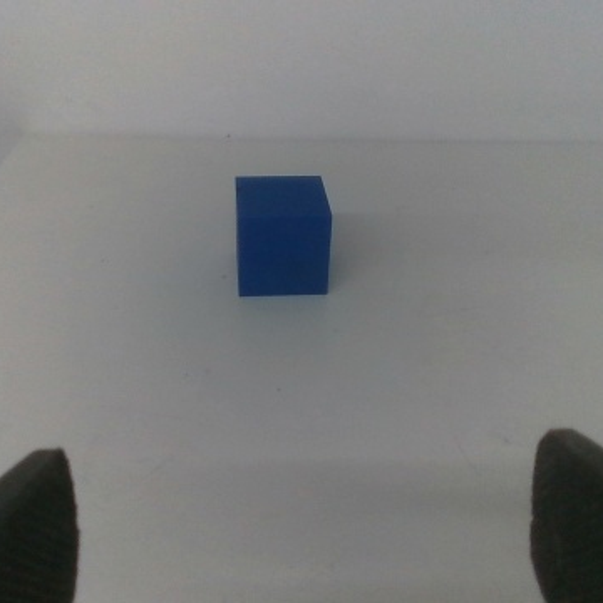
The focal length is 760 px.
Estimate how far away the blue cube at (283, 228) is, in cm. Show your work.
True size ≈ 6.8 cm
Edges: (283, 176), (283, 293)
Apparent size = 293 - 176 = 117 px
Depth = focal length · true size / apparent size = 760 · 6.8 / 117 = 44.2 cm
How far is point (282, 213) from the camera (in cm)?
40.4
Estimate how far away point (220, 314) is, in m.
0.422
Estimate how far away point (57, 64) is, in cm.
59.0
